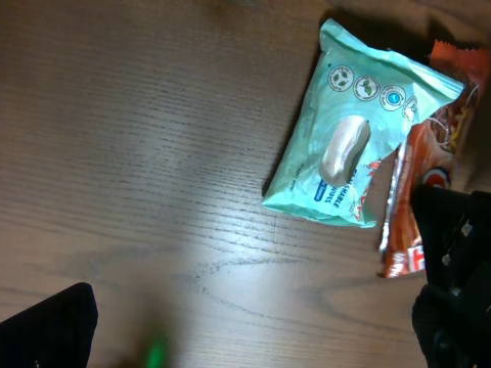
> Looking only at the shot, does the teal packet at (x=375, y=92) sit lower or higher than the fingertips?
Higher
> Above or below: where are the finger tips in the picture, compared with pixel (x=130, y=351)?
Above
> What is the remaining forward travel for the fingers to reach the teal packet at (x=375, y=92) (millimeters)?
About 112 millimeters
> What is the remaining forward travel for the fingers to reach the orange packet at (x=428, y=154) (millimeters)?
About 131 millimeters
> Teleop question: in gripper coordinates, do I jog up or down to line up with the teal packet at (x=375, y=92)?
Up
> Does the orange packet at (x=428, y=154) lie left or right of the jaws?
Right
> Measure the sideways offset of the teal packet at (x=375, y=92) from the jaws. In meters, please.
0.066 meters to the right
